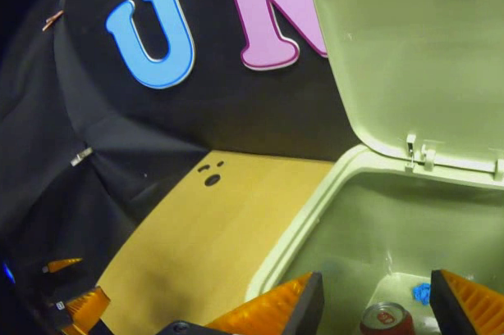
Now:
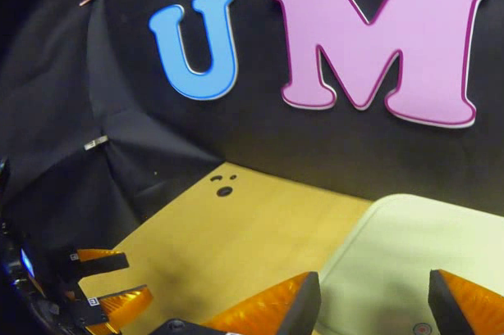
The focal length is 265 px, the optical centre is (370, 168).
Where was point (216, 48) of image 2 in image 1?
[170, 31]
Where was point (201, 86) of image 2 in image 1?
[163, 72]
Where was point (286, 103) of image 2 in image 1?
[248, 68]
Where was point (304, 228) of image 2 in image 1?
[296, 207]
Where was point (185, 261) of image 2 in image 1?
[177, 262]
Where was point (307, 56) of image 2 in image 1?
[260, 14]
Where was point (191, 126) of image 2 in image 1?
[168, 118]
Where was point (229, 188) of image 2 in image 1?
[217, 176]
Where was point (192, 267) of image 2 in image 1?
[185, 267]
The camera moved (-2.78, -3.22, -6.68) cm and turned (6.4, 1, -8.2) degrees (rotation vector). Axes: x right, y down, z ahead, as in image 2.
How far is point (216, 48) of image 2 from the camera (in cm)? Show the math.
In image 1: (170, 31)
Lens distortion: too large to triangulate
Depth ≈ 41.6 cm
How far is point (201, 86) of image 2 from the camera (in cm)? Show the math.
In image 1: (163, 72)
Lens distortion: too large to triangulate
Depth ≈ 49.2 cm
